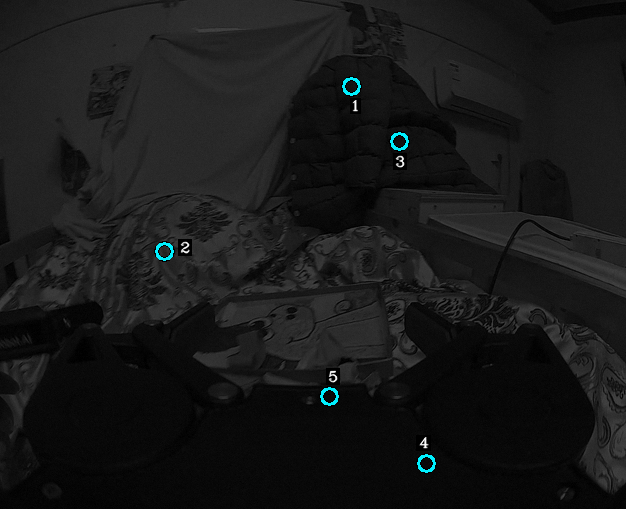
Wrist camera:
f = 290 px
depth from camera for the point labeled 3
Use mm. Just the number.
875
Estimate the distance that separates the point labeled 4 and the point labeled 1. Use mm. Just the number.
954
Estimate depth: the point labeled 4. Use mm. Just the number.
38
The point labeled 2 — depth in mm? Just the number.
735
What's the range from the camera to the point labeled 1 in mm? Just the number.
817
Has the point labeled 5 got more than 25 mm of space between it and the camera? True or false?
true
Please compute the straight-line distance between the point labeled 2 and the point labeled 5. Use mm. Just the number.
806
